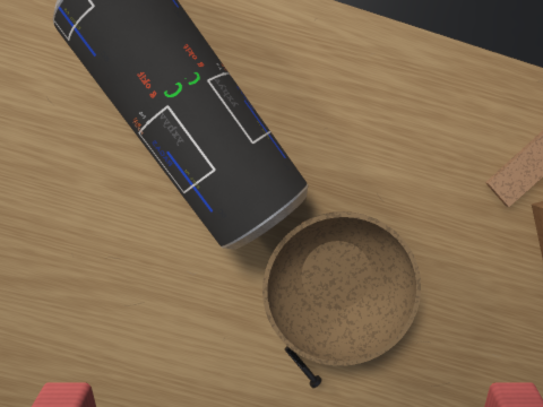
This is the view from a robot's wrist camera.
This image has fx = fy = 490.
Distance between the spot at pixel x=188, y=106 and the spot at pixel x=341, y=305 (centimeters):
14
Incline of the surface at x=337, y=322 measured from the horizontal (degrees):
42
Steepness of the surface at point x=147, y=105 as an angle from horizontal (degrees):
22
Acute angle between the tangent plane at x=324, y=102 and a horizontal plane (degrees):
0
